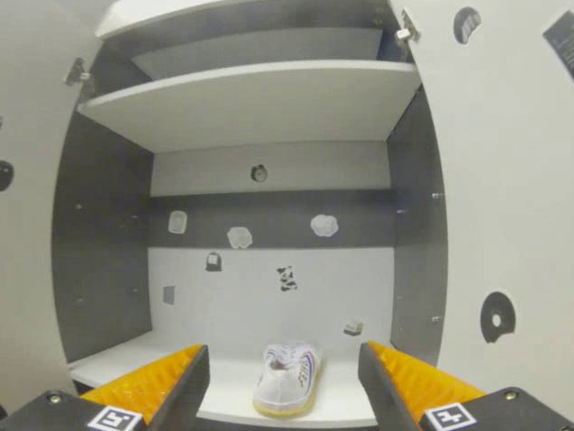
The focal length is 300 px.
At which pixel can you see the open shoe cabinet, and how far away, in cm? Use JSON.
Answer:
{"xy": [255, 100], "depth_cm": 39.9}

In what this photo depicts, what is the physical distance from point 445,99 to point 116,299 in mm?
595

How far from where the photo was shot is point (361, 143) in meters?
0.553

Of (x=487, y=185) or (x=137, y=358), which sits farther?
(x=137, y=358)

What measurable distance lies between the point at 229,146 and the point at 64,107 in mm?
355

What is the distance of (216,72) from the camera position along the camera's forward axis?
0.331 meters

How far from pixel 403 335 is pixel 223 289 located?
350mm

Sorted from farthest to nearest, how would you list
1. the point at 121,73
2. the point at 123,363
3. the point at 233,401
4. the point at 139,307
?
the point at 139,307 → the point at 121,73 → the point at 123,363 → the point at 233,401

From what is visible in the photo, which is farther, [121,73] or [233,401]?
[121,73]

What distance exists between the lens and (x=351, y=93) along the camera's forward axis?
378mm

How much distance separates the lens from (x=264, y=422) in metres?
0.238

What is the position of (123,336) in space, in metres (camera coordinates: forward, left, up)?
(0.440, 0.316, -0.261)

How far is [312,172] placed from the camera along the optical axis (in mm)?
556

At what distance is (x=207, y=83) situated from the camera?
0.341 metres

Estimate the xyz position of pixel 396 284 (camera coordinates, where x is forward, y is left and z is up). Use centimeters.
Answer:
(47.6, -19.9, -13.9)

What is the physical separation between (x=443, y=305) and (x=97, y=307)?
0.503 metres

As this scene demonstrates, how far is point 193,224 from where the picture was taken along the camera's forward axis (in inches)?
22.52

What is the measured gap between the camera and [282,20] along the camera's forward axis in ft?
1.240
